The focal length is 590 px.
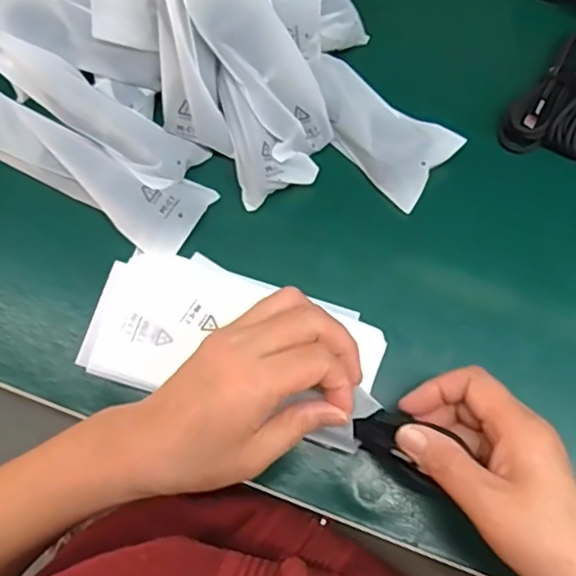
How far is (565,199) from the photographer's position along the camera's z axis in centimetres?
41.7

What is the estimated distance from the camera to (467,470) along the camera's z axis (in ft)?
0.932

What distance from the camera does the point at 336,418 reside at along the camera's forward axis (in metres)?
0.313

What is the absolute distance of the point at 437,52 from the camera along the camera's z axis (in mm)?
459

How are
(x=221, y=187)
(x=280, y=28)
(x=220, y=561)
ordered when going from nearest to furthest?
(x=220, y=561) → (x=280, y=28) → (x=221, y=187)

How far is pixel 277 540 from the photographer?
359mm

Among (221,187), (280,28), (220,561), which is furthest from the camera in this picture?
(221,187)

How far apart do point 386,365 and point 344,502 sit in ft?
0.297

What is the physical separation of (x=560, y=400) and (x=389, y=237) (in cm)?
15.9

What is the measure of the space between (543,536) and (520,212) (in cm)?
23.7

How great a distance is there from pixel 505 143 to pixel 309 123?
145 millimetres

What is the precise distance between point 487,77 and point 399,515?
0.326 metres

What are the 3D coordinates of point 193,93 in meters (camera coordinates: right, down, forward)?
(-0.062, -0.129, 0.399)

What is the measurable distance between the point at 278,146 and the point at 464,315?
174 millimetres

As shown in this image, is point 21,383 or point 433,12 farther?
point 433,12

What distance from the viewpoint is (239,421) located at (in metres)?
0.283

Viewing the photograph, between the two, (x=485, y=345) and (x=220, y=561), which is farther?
(x=485, y=345)

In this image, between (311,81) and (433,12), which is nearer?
(311,81)

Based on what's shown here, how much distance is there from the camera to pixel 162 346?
0.385m

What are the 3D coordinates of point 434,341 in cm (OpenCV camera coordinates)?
(9.8, 3.6, 38.9)

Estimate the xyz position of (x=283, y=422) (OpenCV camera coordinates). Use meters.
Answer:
(-0.002, 0.070, 0.308)

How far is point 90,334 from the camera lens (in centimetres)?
38.1

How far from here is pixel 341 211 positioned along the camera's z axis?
426 mm
